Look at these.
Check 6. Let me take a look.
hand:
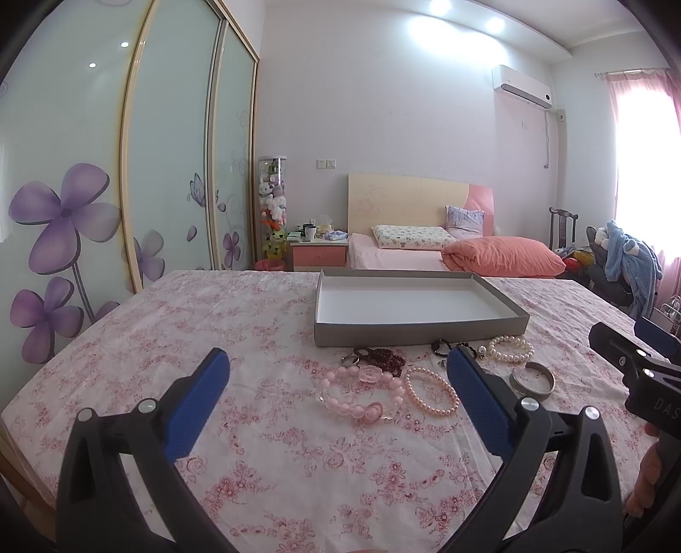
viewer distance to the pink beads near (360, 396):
24.5 centimeters
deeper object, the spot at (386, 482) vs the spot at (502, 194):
The spot at (502, 194)
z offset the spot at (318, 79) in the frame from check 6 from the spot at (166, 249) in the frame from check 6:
87.5 centimeters
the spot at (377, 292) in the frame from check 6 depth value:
48.2 centimeters
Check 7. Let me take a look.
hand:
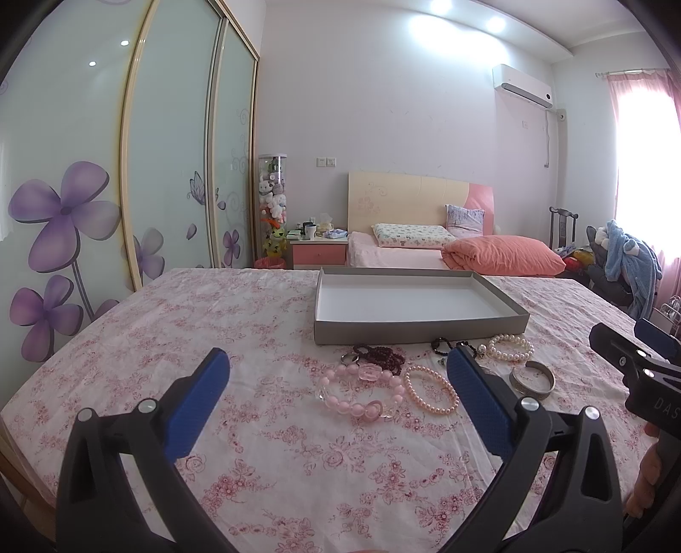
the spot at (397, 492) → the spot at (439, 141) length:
264.0 centimeters
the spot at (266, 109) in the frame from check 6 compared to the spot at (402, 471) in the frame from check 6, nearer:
The spot at (402, 471) in the frame from check 6
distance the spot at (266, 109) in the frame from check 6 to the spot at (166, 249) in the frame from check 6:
173.1 centimeters
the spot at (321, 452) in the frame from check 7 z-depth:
17.7 centimeters
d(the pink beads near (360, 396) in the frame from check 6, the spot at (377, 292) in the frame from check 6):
25.9 centimeters
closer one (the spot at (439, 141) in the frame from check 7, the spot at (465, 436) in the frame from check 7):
The spot at (465, 436) in the frame from check 7
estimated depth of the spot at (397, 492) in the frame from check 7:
14.0 centimeters
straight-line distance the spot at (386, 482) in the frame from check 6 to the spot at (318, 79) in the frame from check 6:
268.7 centimeters
